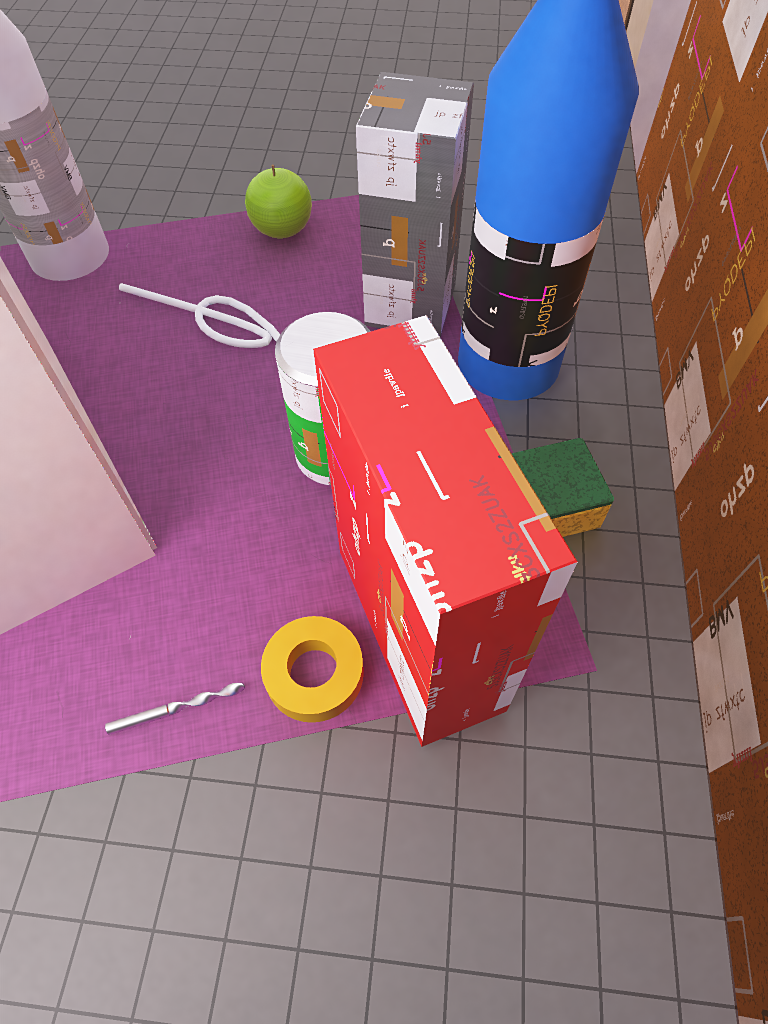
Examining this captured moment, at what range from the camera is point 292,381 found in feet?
1.503

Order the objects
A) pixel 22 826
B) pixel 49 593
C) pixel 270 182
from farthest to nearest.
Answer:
pixel 270 182 > pixel 49 593 > pixel 22 826

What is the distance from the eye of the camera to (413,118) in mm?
491

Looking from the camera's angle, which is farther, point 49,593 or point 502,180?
point 49,593

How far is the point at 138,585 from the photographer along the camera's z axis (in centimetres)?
51.1

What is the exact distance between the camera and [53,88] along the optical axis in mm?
860

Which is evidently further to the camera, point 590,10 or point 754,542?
point 754,542

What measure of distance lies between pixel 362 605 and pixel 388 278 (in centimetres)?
27.5

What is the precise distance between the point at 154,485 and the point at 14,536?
0.137 m

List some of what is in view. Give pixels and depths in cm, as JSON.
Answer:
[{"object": "box", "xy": [436, 526], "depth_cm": 29.1}]

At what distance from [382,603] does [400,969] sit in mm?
198

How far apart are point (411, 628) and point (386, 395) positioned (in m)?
0.111

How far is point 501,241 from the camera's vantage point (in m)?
0.475

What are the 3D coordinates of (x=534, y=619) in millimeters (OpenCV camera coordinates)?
(68, 49, 323)

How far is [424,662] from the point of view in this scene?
0.338m

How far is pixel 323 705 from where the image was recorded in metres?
0.445

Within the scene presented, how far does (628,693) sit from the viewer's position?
1.530 ft

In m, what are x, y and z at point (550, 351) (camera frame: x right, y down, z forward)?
(0.130, -0.125, 0.556)
